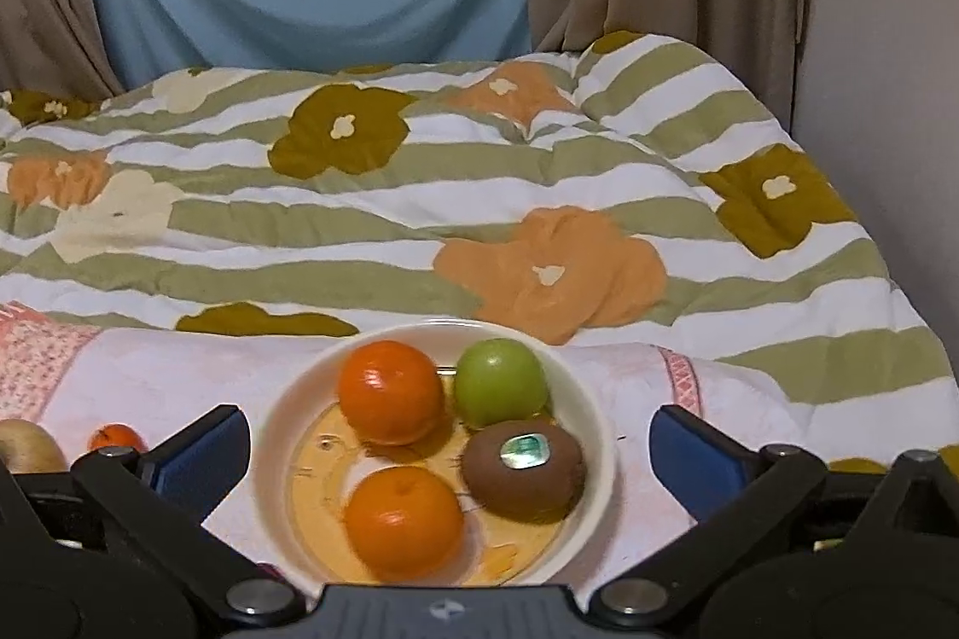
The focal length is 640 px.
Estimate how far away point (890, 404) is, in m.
0.505
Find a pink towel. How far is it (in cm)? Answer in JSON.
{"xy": [162, 368], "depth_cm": 43.9}
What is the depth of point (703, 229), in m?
0.770
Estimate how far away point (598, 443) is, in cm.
32.2
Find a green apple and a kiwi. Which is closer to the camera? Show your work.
Green apple: at (502, 381), depth ≈ 34.2 cm
Kiwi: at (525, 469), depth ≈ 30.1 cm
Compare the depths: 30.1 < 34.2
Answer: kiwi
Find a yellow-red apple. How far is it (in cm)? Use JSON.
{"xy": [21, 442], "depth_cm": 31.2}
